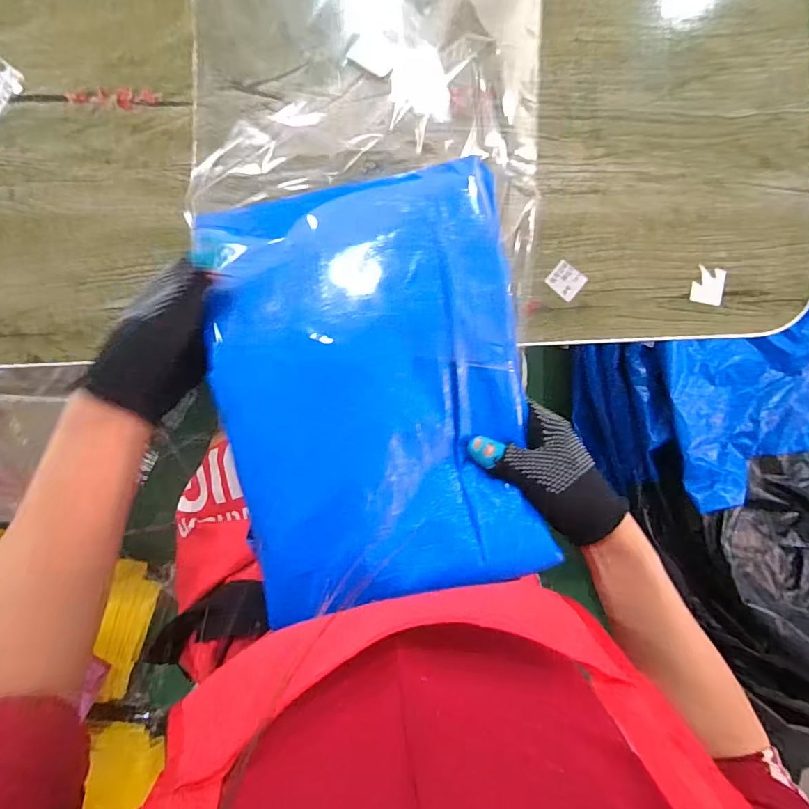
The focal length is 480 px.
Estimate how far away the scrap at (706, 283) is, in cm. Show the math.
Endpoints: (717, 268), (709, 305)
Real size ≈ 3.5 cm
Apparent size = √((717 − 709)² + (305 − 268)²) = 38 px
Distance from the camera = focal length × real size / apparent size = 480 × 3.5 / 38 = 44.2 cm
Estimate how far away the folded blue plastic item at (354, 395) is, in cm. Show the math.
Endpoints: (330, 187), (415, 594)
Real size ≈ 29.4 cm
Apparent size = √((415 − 330)² + (594 − 187)²) = 416 px
Distance from the camera = focal length × real size / apparent size = 480 × 29.4 / 416 = 33.9 cm
